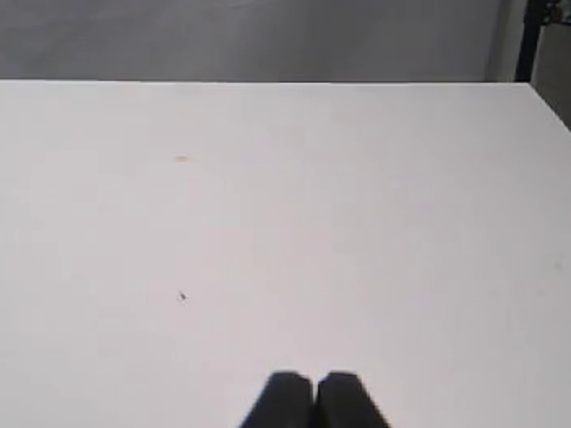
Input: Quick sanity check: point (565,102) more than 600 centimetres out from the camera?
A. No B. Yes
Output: A
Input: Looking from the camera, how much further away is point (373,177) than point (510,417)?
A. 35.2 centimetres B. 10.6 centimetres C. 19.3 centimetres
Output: C
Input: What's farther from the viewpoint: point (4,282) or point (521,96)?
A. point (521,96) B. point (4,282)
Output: A
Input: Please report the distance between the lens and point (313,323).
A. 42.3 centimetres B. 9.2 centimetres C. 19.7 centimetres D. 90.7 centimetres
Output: A
